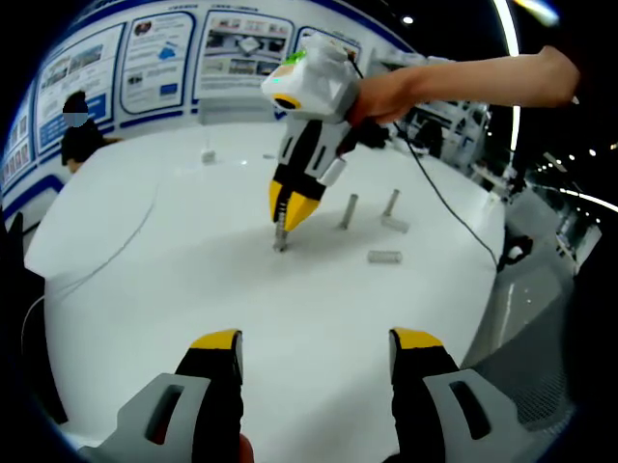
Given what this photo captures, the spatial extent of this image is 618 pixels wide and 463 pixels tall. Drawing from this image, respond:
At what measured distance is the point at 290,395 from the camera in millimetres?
130

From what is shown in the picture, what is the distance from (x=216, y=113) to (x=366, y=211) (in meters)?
0.917

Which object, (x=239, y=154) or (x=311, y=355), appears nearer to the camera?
(x=311, y=355)

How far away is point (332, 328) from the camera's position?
19.0 centimetres

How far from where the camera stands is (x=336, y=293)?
0.737ft

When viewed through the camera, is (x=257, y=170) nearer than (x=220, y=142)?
Yes

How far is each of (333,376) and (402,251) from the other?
22.9cm

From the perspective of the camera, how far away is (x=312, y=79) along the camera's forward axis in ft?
0.432

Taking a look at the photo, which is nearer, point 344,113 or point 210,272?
point 344,113

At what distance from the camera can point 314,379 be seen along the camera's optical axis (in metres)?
0.145

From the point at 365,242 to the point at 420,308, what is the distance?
13.1 centimetres

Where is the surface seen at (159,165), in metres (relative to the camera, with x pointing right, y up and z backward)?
(-0.391, 0.181, -0.394)

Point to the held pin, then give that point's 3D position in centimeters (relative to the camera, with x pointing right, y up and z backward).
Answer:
[282,236], at (-3.6, -0.1, -24.5)

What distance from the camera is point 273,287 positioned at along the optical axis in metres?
0.215

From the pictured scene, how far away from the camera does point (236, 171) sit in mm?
423

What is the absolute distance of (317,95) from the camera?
140 millimetres

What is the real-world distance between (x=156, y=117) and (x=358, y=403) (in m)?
2.297

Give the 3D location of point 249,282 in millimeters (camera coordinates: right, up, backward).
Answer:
(-69, -51, -213)
